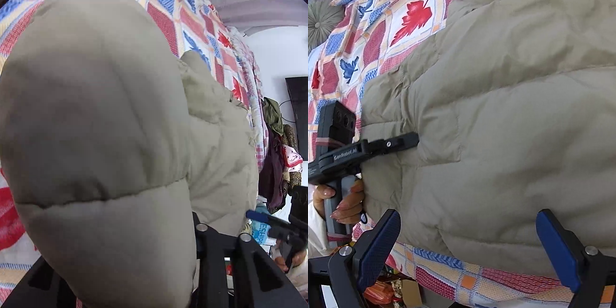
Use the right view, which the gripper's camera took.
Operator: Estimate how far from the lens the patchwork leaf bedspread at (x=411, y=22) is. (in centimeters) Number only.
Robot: 37.9
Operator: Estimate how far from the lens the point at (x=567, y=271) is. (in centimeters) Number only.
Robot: 6.6
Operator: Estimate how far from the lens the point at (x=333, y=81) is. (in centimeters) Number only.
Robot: 55.8
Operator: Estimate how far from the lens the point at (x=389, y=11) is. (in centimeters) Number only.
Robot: 41.9
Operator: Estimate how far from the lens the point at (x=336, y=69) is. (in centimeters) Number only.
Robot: 54.7
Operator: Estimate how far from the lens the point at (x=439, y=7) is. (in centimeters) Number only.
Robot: 32.7
